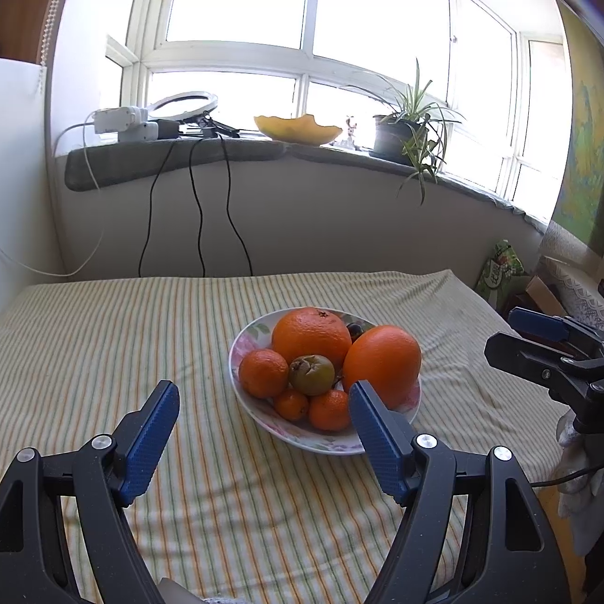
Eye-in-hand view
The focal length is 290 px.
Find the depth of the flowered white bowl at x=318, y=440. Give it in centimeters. It's about 18.9cm away.
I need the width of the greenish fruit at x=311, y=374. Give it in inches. It measures about 1.4in.
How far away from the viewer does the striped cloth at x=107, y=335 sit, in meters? Around 0.293m.
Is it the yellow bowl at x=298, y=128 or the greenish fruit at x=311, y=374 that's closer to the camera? That would be the greenish fruit.
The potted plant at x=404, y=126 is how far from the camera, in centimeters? Estimated at 45.0cm.
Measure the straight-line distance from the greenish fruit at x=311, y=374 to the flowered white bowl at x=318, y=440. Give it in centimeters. The distance is about 5.0cm.
